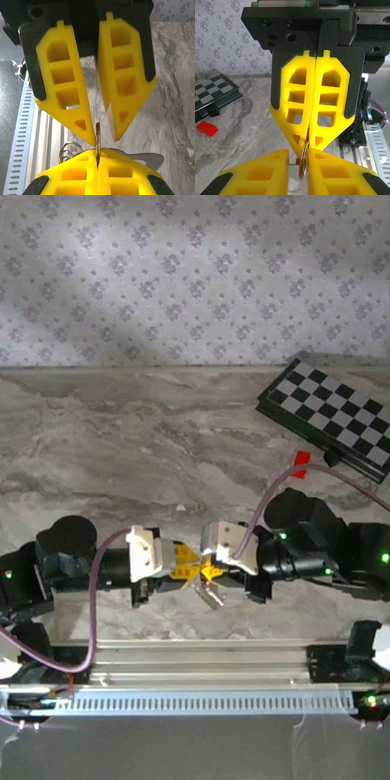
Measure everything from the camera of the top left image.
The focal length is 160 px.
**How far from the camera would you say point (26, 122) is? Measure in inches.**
15.4 in.

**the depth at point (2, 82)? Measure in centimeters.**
44.4 cm.

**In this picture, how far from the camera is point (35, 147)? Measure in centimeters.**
36.1 cm.

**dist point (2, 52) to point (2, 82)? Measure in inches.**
4.8 in.

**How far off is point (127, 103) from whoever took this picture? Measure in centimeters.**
8.3 cm.

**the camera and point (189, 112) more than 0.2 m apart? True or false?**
True.

